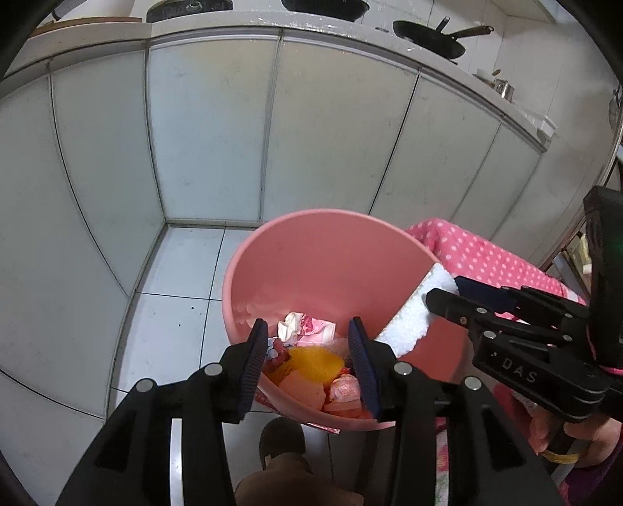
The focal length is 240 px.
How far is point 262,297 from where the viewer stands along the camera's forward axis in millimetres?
263

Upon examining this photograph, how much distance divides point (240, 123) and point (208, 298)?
0.522 meters

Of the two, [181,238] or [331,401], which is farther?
[181,238]

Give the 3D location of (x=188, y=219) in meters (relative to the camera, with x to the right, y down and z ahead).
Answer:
(-0.455, -0.168, 0.811)

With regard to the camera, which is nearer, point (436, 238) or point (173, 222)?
point (436, 238)

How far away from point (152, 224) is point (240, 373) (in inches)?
32.11

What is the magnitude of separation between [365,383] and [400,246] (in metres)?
0.207

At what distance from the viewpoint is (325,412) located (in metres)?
0.247

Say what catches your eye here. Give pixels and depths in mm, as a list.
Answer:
- pink bin [311,249]: 287 mm
- polka-dot cloth [486,256]: 270 mm
- white foam slab [412,318]: 154 mm
- tiled floor [171,311]: 623 mm

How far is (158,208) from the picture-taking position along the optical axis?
28.16 inches

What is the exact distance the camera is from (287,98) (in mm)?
530

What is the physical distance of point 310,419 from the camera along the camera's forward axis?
12.2 cm

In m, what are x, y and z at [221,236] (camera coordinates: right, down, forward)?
(-0.326, -0.103, 0.847)

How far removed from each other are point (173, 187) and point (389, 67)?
76.7 centimetres

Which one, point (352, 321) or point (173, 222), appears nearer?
point (352, 321)

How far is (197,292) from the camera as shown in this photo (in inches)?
26.94

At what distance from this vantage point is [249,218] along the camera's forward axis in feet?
2.755

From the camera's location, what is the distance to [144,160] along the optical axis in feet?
1.787
